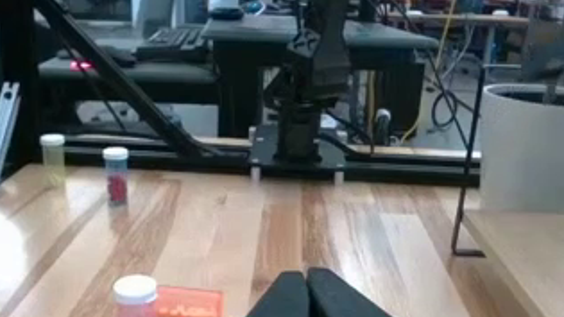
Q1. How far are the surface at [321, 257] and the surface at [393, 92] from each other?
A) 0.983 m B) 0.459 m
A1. A) 0.983 m

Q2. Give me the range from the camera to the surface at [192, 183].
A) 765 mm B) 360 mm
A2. A) 765 mm

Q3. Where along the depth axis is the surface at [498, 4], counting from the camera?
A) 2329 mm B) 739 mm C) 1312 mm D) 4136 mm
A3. D) 4136 mm

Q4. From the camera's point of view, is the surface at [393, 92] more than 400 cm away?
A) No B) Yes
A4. A) No

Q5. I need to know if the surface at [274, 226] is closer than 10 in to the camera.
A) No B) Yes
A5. A) No

